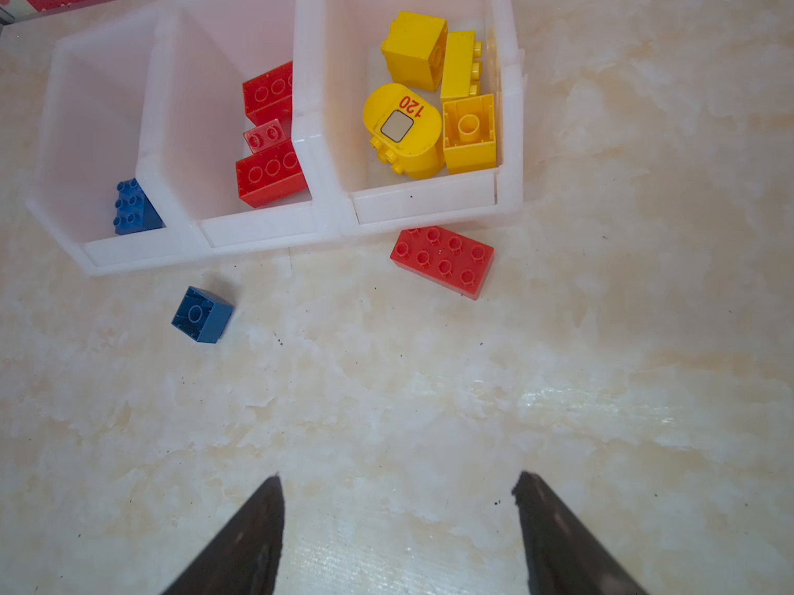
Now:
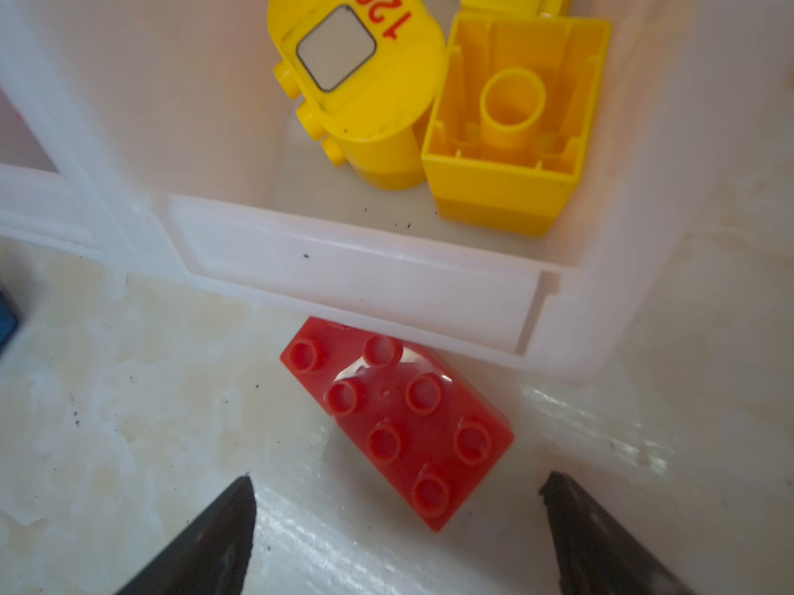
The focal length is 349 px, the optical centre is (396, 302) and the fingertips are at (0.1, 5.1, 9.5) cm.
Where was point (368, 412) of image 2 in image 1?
[434, 259]
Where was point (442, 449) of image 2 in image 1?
[467, 260]
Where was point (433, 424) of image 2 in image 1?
[461, 253]
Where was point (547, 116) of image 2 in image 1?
[481, 127]
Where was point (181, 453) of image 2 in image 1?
[343, 333]
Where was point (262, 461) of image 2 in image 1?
[387, 319]
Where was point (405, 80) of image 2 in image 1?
[427, 130]
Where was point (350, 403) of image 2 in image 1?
[426, 258]
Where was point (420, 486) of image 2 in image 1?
[462, 275]
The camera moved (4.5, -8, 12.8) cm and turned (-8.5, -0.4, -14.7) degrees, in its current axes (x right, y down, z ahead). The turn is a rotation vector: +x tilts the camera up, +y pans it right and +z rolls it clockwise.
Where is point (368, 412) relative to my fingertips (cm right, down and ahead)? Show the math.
Match in image 1: (434, 259)
Lens distortion: small
Corrected for the turn = (434, 259) rotated by (8.5, 0.4, 14.7) degrees = (454, 217)
Parallax in y = 217 − 412 = -195 px
Pixels from centre = 217 − 302 = -85 px
Depth = (focal length × move down − pixels from centre × move ahead) ÷ parallax = (349 × (-8) − (-85) × 12.8) ÷ (-195) = (-2792 − (-1088)) ÷ (-195) = -1704 ÷ (-195) = 8.7 cm
Right of the camera = (x − centre x) × depth ÷ focal length = (368 − 396) × 8.7 ÷ 349 = -0.7 cm
Down from the camera = (y − centre y) × depth ÷ focal length = (412 − 302) × 8.7 ÷ 349 = 2.7 cm
Offset = (right, down, depth) − fingertips = (-0.7, 2.7, 8.7) − (0.1, 5.1, 9.5) = (-0.8, -2.4, -0.8) cm
Would closing now pinch that exact spot? no
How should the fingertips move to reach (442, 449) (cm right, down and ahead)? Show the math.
Match in image 1: (467, 260)
Lens distortion: small, but non-square pixels can throw off triangulation
Estimated depth ≈ 9.0 cm
Right of the camera ≈ 1.2 cm
Down from the camera ≈ 3.6 cm
Offset = (right, down, depth) − fingertips = (1.2, 3.6, 9.0) − (0.1, 5.1, 9.5) = (1.1, -1.5, -0.5) cm
Would closing now pinch that exact spot? maybe
